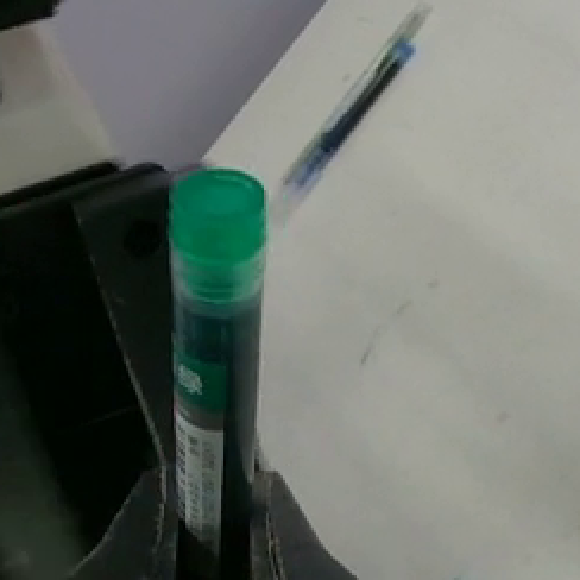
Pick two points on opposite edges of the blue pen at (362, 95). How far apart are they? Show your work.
Physical size ≈ 16.1 cm
Opposite edges: (277, 209), (429, 8)
Size in the image = sqrt((429 - 277)^2 + (209 - 8)^2) = 252 px
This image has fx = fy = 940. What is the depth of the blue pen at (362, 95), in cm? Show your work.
Depth = focal length * physical size / size in the image = 940 * 16.1 / 252 = 60.1 cm
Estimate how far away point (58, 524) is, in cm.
18.7
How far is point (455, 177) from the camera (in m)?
0.52
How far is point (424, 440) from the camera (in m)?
0.47
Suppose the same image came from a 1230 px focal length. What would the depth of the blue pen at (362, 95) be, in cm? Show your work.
Depth = focal length * physical size / size in the image = 1230 * 16.1 / 252 = 78.6 cm
